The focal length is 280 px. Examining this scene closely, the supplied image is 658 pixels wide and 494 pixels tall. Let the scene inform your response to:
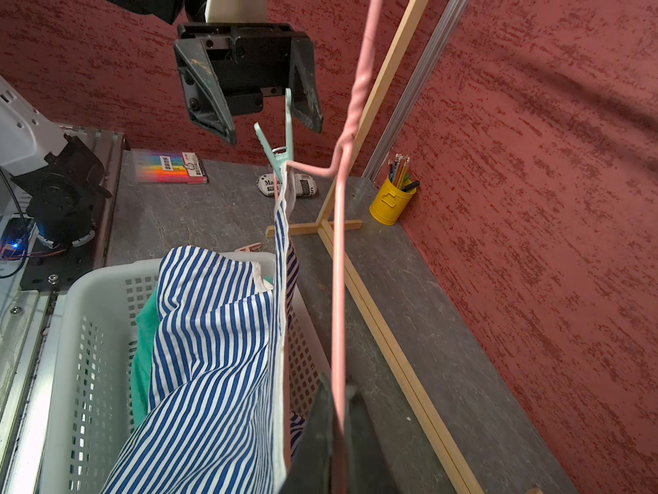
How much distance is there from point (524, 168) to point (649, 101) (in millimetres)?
187

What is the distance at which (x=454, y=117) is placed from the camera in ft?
2.330

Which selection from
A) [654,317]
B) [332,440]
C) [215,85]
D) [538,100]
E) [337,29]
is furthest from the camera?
[337,29]

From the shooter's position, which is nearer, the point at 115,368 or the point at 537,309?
the point at 115,368

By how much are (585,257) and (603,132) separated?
20.1cm

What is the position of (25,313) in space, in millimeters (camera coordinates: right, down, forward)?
(-397, 81, 370)

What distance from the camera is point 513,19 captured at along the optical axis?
577 millimetres

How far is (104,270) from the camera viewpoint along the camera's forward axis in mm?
338

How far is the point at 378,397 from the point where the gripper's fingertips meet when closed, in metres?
0.433

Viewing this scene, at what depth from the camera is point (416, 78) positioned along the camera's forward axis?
2.572ft

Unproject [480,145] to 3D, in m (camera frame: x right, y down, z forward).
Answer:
(0.362, -0.227, 0.649)

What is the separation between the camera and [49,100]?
569 mm

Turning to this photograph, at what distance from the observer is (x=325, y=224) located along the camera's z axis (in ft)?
2.161

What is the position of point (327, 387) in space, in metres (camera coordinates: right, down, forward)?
(0.000, 0.043, 0.092)

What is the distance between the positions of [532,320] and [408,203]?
435 mm

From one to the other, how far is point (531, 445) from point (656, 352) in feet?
0.844

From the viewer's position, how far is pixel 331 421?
7.6 cm

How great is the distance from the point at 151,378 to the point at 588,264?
0.674 meters

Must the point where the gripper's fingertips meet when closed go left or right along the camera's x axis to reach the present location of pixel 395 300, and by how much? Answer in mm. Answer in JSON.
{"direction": "right", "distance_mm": 153}

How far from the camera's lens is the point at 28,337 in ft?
1.172

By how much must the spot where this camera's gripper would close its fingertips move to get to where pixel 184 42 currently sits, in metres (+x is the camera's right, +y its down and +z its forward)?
(-0.113, -0.195, 0.115)

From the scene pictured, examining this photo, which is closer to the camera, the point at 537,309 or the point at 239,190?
the point at 537,309

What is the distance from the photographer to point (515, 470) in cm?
48.1

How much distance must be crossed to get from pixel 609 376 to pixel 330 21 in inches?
33.60

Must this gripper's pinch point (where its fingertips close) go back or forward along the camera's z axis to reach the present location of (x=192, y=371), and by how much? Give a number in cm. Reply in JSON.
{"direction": "forward", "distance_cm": 19.9}

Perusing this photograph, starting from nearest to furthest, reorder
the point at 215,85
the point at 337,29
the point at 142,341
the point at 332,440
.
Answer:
the point at 332,440
the point at 215,85
the point at 142,341
the point at 337,29

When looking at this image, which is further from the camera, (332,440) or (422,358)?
(422,358)
